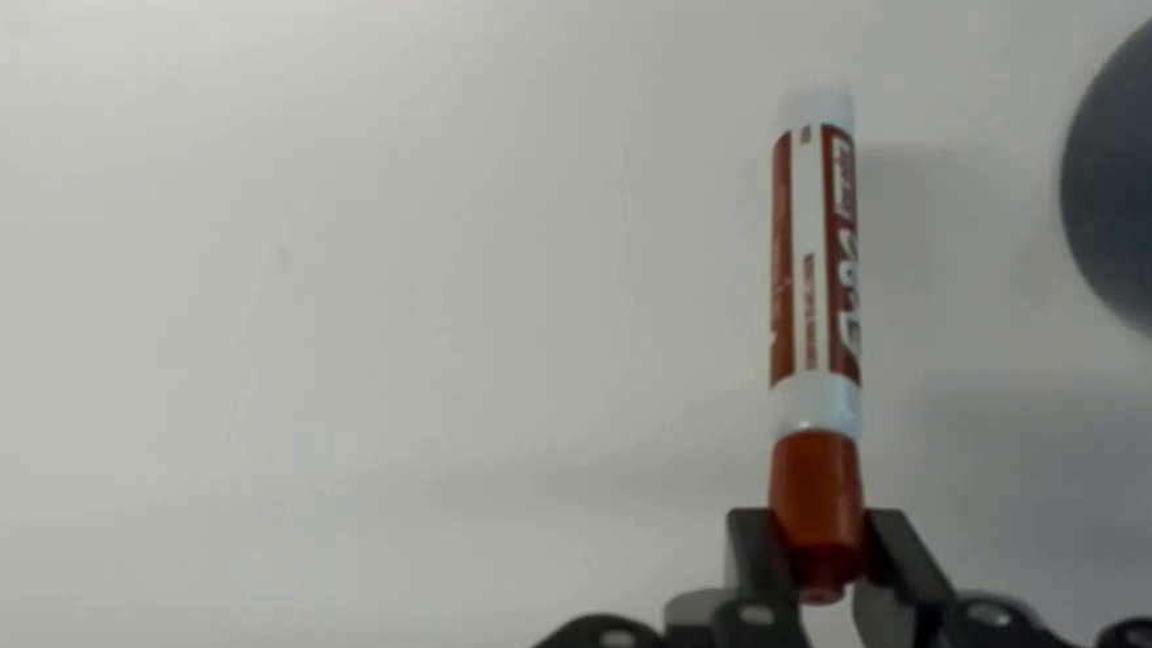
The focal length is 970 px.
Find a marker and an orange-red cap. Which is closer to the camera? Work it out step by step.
Marker: pixel (815, 185), depth ≈ 19.3 cm
Orange-red cap: pixel (815, 455), depth ≈ 16.7 cm
Depths: 16.7 < 19.3
Answer: orange-red cap
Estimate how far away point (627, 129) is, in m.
0.271
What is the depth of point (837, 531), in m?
0.159
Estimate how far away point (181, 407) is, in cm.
30.8
